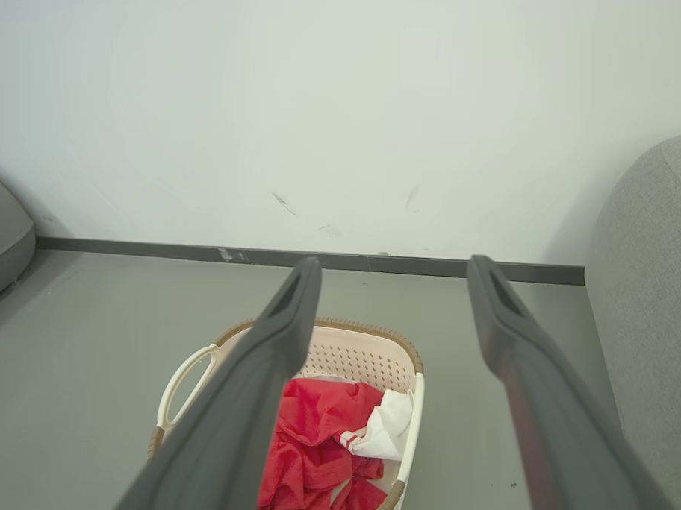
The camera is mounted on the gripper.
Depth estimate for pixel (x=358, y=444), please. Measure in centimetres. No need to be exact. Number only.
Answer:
43
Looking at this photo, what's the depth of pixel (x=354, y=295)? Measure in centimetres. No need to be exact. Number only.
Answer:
75
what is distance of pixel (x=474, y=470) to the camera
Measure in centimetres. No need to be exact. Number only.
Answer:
47
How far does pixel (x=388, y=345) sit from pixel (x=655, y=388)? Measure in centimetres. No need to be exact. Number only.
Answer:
28
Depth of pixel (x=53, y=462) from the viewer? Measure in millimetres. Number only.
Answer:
608
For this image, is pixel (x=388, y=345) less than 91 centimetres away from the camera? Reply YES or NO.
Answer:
YES.
